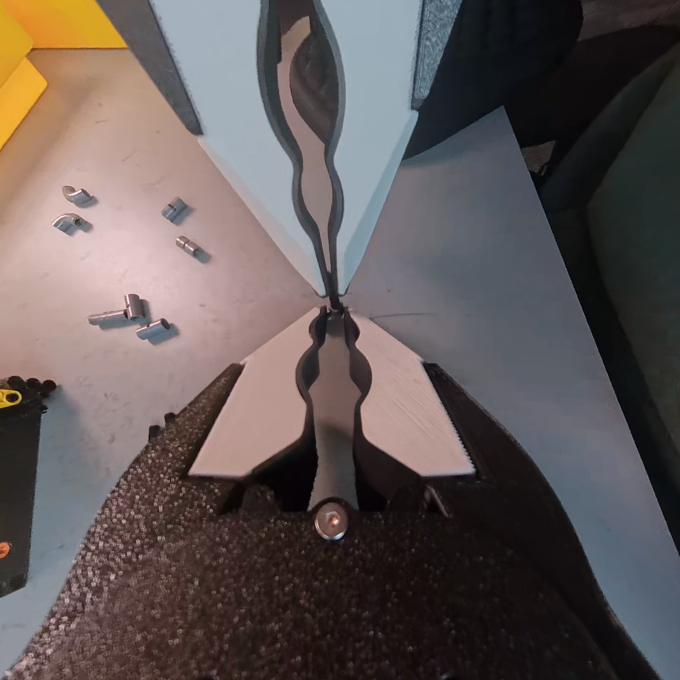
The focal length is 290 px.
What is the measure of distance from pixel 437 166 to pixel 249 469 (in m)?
0.197

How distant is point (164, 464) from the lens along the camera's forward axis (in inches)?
2.57

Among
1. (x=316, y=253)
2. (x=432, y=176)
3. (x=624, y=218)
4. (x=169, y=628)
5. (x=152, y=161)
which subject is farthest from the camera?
(x=152, y=161)

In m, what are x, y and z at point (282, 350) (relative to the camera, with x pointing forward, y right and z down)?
(0.103, -0.021, 0.004)

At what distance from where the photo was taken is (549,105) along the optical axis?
0.812 feet

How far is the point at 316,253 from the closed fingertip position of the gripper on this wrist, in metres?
0.053

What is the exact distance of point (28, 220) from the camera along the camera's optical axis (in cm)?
21.4

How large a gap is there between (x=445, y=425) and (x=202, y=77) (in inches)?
4.21

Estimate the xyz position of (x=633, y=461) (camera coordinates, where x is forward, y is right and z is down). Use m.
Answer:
(0.124, 0.128, 0.053)

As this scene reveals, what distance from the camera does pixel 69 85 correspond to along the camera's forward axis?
9.86 inches

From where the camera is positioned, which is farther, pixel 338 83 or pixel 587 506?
pixel 587 506

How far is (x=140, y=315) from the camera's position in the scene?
173mm

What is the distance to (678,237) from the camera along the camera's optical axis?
0.107m

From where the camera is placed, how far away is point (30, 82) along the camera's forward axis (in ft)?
0.788

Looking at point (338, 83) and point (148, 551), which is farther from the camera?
point (338, 83)

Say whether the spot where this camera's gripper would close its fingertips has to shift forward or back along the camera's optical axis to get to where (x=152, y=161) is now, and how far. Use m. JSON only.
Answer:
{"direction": "forward", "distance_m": 0.061}

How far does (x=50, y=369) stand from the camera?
6.98 inches

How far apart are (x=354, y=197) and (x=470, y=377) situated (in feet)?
0.338

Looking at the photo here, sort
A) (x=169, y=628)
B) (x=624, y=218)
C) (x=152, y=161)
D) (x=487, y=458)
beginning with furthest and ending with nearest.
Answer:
(x=152, y=161) → (x=624, y=218) → (x=487, y=458) → (x=169, y=628)

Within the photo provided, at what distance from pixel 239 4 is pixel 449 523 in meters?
0.116

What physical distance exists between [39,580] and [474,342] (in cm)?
25.2

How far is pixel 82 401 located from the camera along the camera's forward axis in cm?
16.9

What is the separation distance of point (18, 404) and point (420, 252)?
0.237m

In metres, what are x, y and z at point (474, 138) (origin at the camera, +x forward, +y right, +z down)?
(0.180, 0.085, -0.127)

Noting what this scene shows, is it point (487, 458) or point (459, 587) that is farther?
point (487, 458)

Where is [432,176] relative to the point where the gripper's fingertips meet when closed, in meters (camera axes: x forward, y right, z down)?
(0.025, 0.057, -0.087)

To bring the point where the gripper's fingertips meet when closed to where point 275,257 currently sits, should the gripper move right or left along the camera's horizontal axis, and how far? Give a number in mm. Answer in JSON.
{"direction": "left", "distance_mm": 40}
